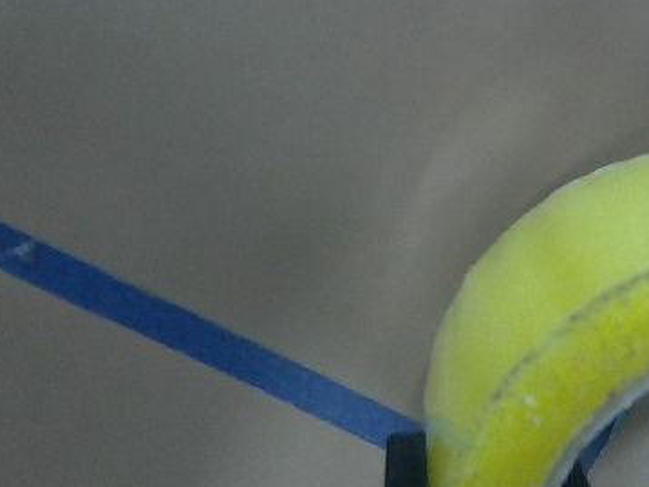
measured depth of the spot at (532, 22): 179 millimeters
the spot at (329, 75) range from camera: 182 millimeters
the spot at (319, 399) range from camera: 204 millimeters
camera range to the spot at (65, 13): 178 millimeters
